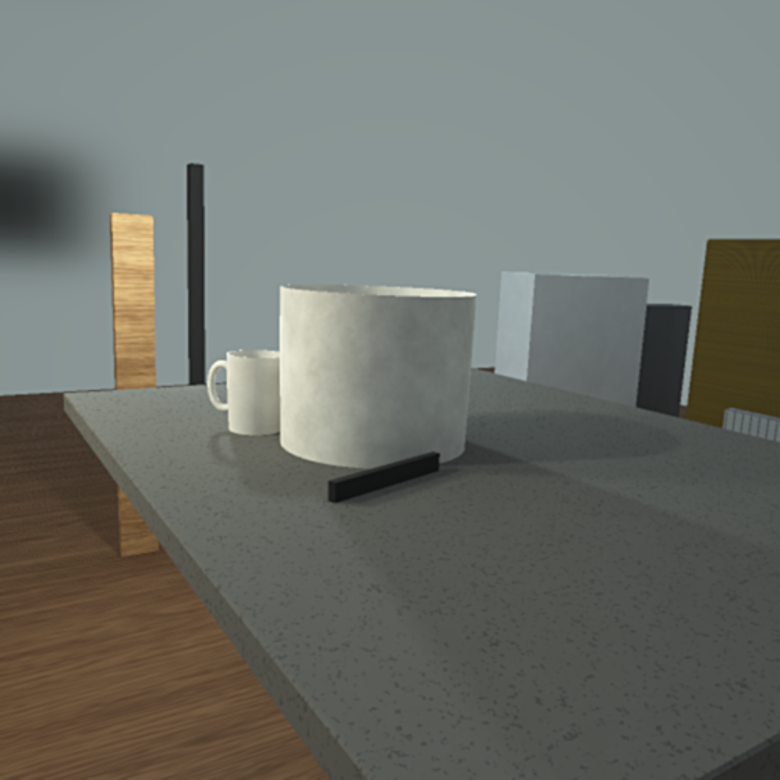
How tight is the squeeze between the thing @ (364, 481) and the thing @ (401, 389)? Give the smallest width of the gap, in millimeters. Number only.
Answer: 13
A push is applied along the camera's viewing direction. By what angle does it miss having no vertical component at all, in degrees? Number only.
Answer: 11
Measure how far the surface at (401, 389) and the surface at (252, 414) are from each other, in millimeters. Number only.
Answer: 234
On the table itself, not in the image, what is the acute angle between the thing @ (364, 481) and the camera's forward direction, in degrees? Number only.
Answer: 42
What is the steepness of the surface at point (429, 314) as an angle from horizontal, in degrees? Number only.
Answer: 90
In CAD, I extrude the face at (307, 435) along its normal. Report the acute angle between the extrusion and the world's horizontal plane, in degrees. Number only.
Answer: 1
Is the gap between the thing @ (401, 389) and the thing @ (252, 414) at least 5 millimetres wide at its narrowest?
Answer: yes
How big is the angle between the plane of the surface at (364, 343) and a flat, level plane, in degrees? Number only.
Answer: 89
